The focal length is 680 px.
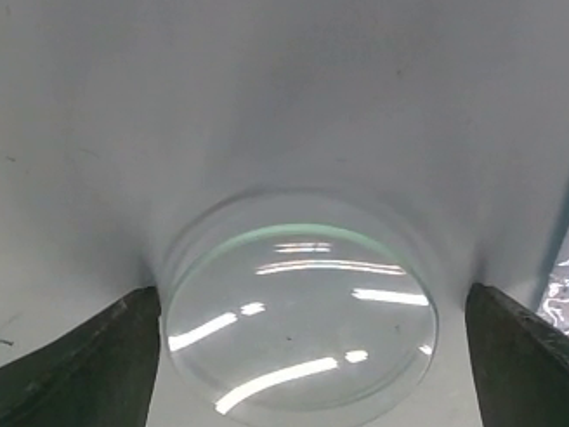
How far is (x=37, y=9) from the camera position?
0.119 m

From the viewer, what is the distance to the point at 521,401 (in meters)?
0.107

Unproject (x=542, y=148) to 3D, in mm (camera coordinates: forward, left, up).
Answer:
(128, -50, 13)

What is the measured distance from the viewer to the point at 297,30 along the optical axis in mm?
119

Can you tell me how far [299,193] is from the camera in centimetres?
13.5

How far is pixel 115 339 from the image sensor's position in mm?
119

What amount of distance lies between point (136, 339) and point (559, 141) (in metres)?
0.090

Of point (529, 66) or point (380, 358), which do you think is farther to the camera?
point (380, 358)

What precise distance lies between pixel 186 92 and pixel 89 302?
56mm

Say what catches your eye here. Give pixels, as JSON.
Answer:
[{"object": "clear round dish", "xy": [300, 332]}]

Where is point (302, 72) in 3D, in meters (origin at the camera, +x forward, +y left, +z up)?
(0.122, -0.003, 0.025)

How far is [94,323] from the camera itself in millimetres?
122

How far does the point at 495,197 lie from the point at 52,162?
88mm

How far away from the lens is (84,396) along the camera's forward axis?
0.338ft

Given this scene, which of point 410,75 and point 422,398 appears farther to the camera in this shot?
point 422,398

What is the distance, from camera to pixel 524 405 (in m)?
0.105

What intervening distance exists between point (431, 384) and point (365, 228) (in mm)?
48
